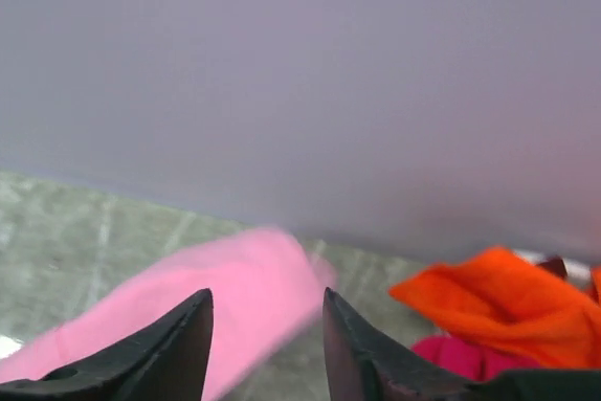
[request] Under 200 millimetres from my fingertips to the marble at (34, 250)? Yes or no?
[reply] no
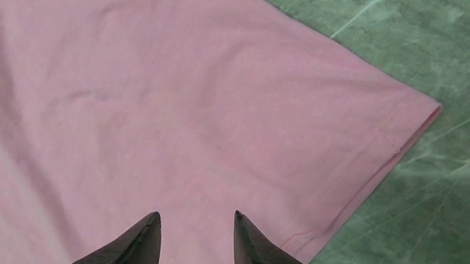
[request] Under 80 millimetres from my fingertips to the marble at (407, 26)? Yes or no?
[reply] no
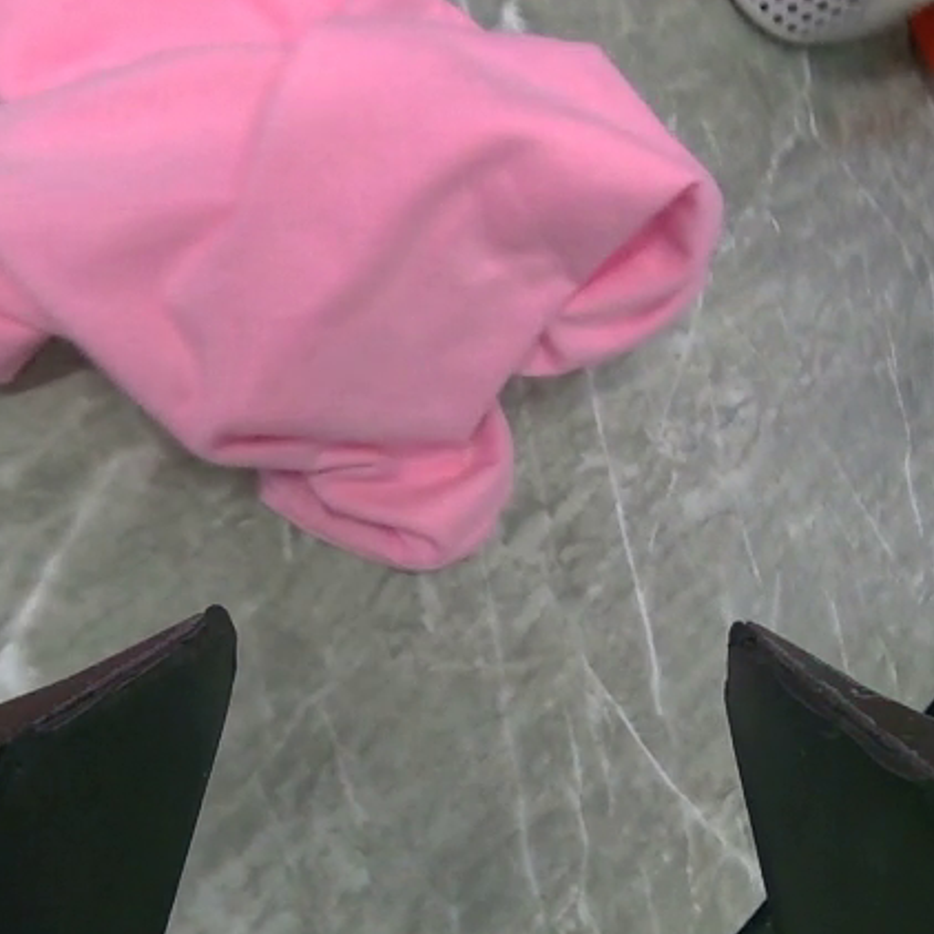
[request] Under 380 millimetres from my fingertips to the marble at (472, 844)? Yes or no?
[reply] yes
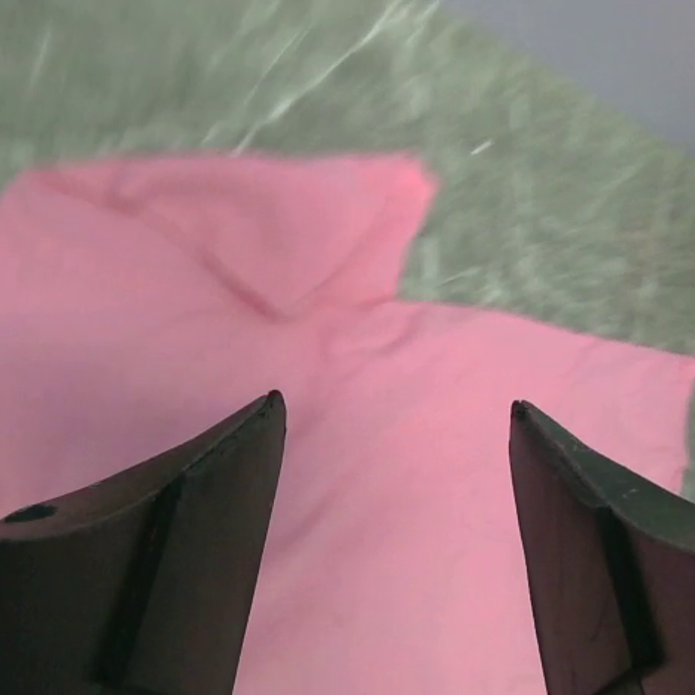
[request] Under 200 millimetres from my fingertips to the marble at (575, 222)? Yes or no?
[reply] no
